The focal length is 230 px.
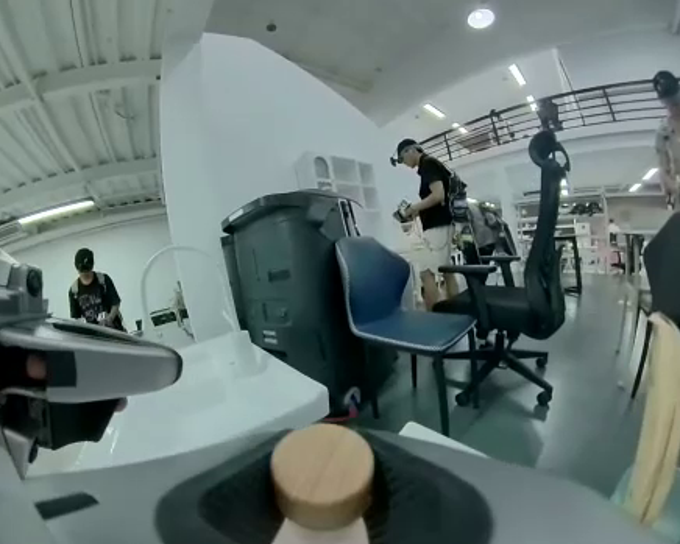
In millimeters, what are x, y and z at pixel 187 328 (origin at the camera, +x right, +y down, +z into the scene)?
(-955, 326, 1281)

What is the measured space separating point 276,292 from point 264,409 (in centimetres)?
64.8

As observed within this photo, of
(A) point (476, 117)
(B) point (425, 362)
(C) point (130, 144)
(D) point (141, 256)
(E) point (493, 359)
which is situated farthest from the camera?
(A) point (476, 117)

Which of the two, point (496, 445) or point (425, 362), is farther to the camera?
point (425, 362)

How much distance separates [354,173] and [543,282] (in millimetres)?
2267

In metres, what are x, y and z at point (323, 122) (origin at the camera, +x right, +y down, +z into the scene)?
(-0.172, -1.786, 2.649)

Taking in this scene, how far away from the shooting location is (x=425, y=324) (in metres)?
0.873

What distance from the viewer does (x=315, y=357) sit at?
91.3 cm

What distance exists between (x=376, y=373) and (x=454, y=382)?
0.429 m

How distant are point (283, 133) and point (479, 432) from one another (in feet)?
9.240

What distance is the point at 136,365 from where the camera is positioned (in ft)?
0.307

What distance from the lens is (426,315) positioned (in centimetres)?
97.4

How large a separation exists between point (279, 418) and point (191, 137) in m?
1.415

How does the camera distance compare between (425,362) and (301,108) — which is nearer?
(425,362)

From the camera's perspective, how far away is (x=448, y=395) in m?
0.994

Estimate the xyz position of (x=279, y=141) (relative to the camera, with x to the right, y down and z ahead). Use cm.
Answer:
(-58.3, -134.2, 226.1)

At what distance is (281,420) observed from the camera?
1.036 ft

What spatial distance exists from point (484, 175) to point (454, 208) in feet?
13.197

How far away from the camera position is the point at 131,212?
306.8 cm

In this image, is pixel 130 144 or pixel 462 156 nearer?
pixel 130 144

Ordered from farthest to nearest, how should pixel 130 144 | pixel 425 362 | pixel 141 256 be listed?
pixel 141 256 → pixel 130 144 → pixel 425 362

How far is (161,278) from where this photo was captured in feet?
10.568

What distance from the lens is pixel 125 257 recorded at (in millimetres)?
2926
